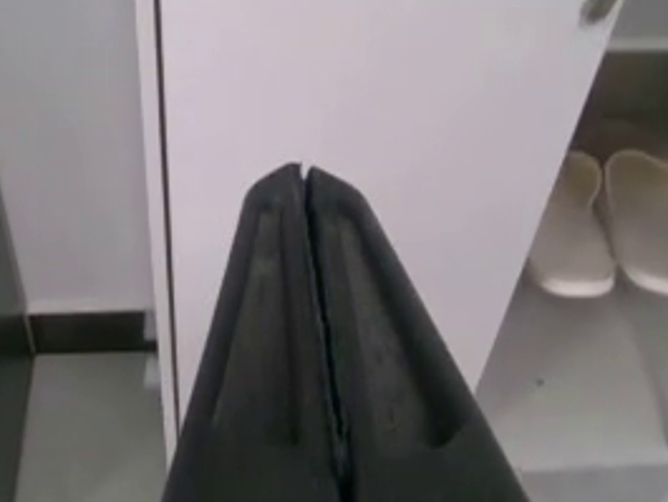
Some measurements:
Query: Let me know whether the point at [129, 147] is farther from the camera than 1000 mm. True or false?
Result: false
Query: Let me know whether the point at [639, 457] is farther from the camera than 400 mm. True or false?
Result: true
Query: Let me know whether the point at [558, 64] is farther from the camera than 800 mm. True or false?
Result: false
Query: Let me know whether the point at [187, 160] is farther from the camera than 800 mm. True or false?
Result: false
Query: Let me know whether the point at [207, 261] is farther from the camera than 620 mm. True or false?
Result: false
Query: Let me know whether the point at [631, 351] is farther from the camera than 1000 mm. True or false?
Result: false
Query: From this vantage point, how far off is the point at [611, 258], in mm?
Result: 620
